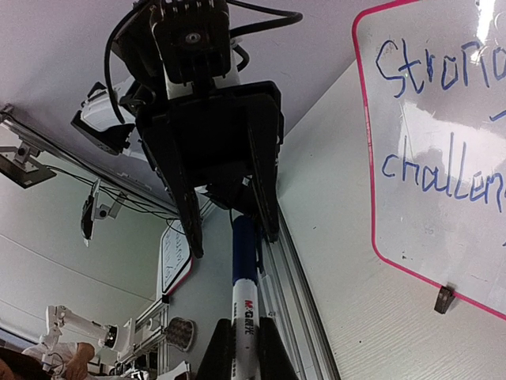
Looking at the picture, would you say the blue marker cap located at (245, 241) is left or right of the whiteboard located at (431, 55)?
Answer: Left
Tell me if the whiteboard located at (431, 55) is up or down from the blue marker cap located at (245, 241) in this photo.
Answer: Up
